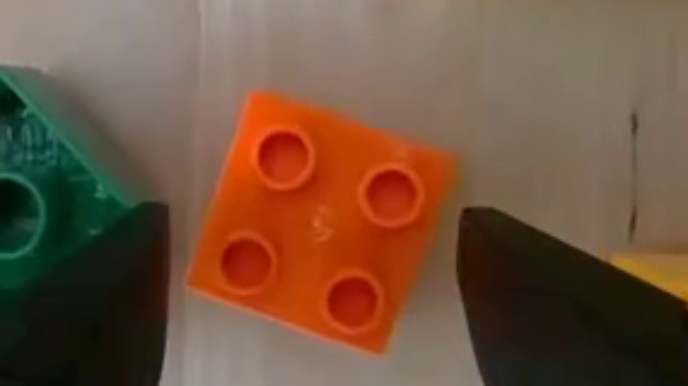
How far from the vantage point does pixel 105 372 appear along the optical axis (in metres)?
0.072

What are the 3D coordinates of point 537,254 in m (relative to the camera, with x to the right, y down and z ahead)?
(0.021, 0.007, 0.093)

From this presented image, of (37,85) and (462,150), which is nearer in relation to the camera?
(37,85)

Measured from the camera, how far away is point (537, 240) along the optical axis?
0.097 meters

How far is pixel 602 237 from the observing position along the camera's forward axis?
14.1 cm

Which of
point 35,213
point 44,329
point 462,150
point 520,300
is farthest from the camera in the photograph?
point 462,150

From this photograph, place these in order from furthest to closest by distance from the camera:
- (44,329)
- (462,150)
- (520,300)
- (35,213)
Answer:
(462,150), (35,213), (520,300), (44,329)

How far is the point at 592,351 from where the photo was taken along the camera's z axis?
3.06 inches

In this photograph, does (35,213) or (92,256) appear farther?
(35,213)

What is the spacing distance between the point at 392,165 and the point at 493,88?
28 mm

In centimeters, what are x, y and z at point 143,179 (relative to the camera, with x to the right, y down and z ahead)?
(-3.5, -0.2, 13.3)

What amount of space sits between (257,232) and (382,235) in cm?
1.9

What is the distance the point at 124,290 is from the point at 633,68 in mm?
98

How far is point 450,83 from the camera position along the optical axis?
0.444 feet

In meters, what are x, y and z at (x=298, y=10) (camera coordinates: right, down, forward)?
(-0.008, -0.031, 0.131)

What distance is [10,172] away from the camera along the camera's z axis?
111mm

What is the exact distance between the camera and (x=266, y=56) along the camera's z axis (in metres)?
0.132

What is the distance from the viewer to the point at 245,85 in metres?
0.132

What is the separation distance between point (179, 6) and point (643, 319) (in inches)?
3.42

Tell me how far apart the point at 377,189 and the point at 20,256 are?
0.179 ft

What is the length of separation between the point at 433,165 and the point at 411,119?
0.016 m

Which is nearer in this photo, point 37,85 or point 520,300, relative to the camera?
point 520,300

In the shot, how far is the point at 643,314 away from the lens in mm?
78
